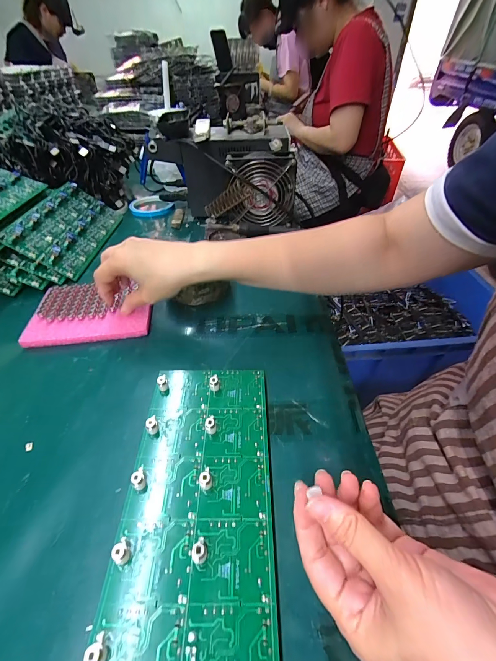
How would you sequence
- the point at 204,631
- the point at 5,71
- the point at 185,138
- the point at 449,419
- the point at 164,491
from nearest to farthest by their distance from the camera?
the point at 204,631 → the point at 164,491 → the point at 449,419 → the point at 185,138 → the point at 5,71

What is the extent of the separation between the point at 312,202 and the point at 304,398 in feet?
3.069

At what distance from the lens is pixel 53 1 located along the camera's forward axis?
1.377 m

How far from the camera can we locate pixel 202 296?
1.348 ft

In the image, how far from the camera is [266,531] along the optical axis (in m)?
0.217

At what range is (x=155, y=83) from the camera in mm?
933

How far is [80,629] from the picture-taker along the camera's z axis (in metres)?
0.186

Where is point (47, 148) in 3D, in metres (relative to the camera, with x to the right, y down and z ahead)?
(-0.357, -0.324, 0.545)

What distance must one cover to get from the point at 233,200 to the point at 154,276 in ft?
0.885

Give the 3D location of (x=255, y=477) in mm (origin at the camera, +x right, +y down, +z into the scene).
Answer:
(6, 117, 243)

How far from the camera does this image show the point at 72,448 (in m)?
0.270

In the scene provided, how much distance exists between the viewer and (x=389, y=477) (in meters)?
0.324

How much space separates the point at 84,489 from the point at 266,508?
14.6 centimetres

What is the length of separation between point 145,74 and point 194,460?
3.654 ft

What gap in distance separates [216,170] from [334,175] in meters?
0.646

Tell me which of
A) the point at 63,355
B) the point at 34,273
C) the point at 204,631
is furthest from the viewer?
the point at 34,273

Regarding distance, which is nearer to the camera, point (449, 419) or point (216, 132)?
point (449, 419)

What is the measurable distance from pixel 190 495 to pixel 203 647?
0.270 feet

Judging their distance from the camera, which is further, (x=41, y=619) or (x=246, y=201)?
(x=246, y=201)

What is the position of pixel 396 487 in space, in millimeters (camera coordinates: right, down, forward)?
(152, 161, 313)

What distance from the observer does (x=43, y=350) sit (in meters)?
0.362

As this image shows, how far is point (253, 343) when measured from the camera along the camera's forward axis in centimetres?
36.8
